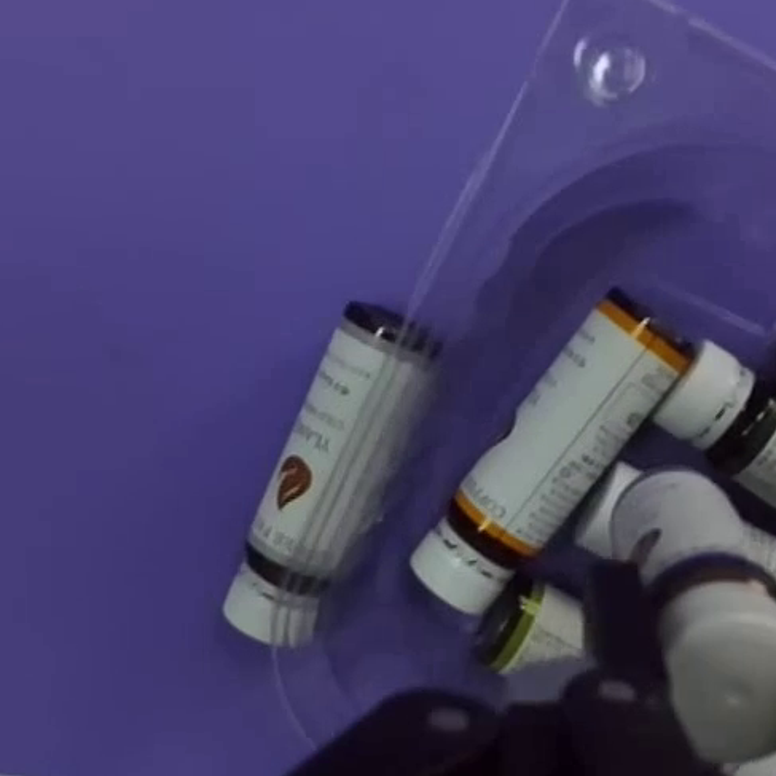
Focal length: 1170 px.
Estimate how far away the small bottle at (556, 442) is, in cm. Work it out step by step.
Actual span ~ 7.8 cm
Edge pixels: (436, 595), (653, 321)
Apparent span = sqrt((653 - 436)**2 + (595 - 321)**2) = 350 px
Distance = focal length * actual span / apparent span = 1170 * 7.8 / 350 = 26.1 cm
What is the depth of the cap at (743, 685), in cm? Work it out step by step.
Actual span ~ 2.4 cm
Edge pixels: (726, 580), (755, 758)
Apparent span = sqrt((755 - 726)**2 + (758 - 580)**2) = 180 px
Distance = focal length * actual span / apparent span = 1170 * 2.4 / 180 = 15.6 cm
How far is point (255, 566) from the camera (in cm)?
26.9
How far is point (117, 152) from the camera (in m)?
0.263
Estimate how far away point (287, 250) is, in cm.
26.9
